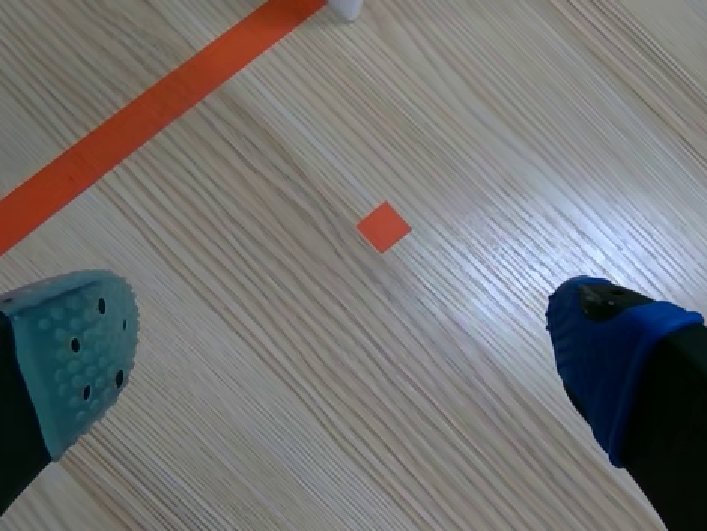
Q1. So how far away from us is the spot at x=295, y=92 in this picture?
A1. 302 mm

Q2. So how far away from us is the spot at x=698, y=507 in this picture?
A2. 78 mm

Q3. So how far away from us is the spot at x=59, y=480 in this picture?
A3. 256 mm

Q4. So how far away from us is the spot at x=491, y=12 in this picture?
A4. 321 mm

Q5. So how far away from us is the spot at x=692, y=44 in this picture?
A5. 329 mm

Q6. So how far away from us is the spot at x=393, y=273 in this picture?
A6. 286 mm

